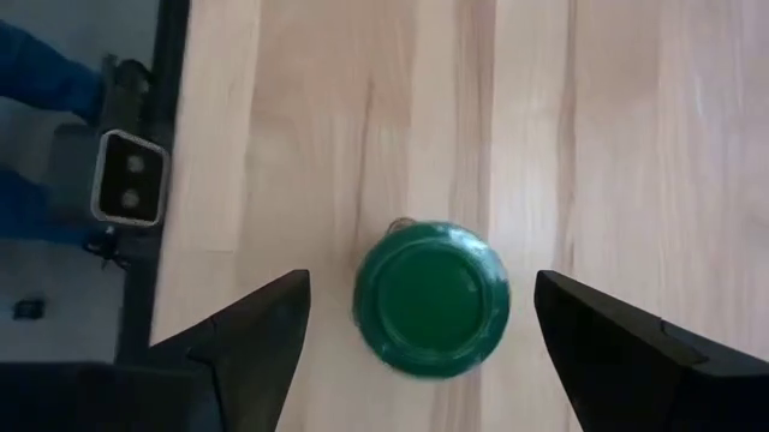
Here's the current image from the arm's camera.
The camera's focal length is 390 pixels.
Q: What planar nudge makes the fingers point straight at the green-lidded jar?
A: 0.2cm to the right, 0.5cm down
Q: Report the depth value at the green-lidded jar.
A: about 11.0cm
